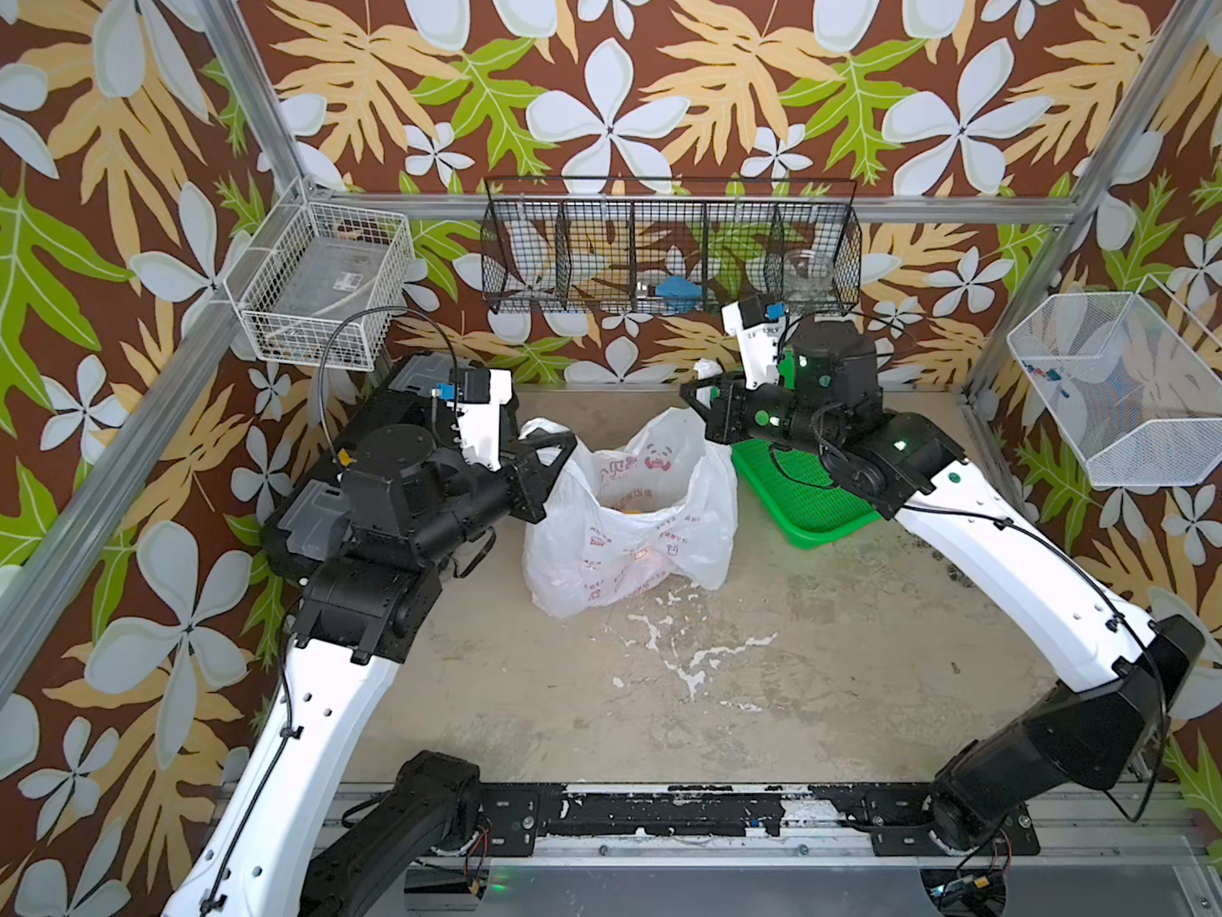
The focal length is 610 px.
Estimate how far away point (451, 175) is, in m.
0.931
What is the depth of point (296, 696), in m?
0.418
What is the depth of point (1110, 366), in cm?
89.5
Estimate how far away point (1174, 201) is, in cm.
79.6
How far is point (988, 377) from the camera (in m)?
1.237
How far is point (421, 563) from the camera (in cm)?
48.2
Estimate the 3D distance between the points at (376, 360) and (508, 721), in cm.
52.7
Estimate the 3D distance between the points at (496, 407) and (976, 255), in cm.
89.4
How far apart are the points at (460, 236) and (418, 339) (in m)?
0.257
